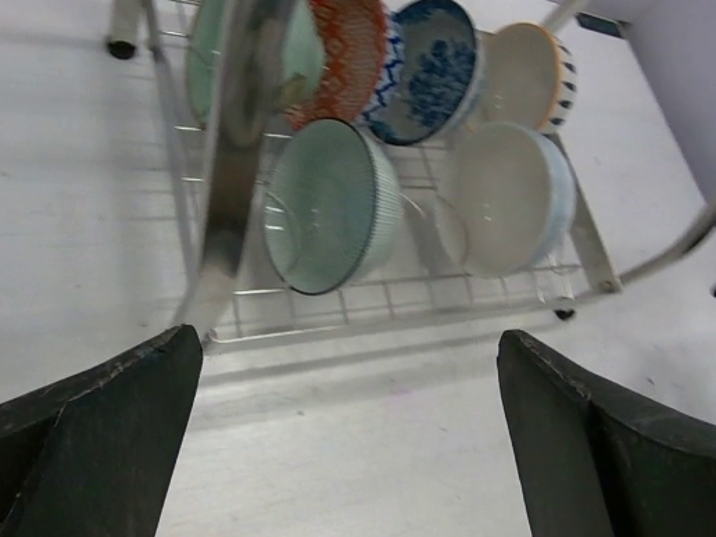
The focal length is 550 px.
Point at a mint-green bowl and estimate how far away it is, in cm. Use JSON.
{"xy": [303, 46], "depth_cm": 33.7}
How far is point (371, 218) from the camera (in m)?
0.318
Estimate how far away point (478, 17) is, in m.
0.668
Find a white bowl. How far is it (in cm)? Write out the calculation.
Pixel: (507, 188)
Opposite edges: (494, 277), (517, 125)
Size in the image = √((517 − 494)² + (277 − 125)²) = 154 px
Actual size ≈ 11.2 cm
Distance from the camera = focal length × actual size ÷ size in the image = 550 × 11.2 ÷ 154 = 40.0 cm
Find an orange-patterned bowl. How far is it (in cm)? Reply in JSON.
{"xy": [353, 18], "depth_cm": 37.9}
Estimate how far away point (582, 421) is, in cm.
9.0
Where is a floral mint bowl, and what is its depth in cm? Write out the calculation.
Pixel: (441, 74)
Opposite edges: (413, 143), (452, 0)
Size in the image = √((452 − 413)² + (143 − 0)²) = 148 px
Actual size ≈ 11.2 cm
Distance from the camera = focal length × actual size ÷ size in the image = 550 × 11.2 ÷ 148 = 41.6 cm
